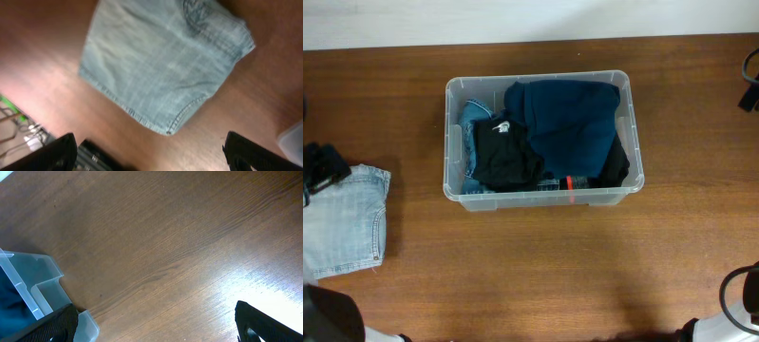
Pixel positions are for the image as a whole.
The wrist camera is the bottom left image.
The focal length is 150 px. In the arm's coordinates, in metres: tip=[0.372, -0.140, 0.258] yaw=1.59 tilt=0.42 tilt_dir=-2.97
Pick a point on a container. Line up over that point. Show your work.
Container: pixel (32, 289)
Where the gripper would land: (158, 269)
Error right in the picture ~ -0.217 m
Error up in the picture ~ -0.027 m
Picture right, in the arm's axes = (cos(yaw), sin(yaw)) = (cos(1.59), sin(1.59)) = (-0.019, 1.000)
Picture up, in the arm's axes = (-sin(yaw), cos(yaw)) = (-1.000, -0.019)
Move = error right * picture right + error up * picture up = -0.217 * (-0.019, 1.000) + (-0.027) * (-1.000, -0.019) = (0.031, -0.216) m
Goal = tip + move = (0.372, -0.140) + (0.031, -0.216) = (0.403, -0.356) m
Length of the move = sqrt(0.031**2 + (-0.216)**2) = 0.218 m
Already lined up (within 0.02 m)? 0.218 >= 0.02, so no
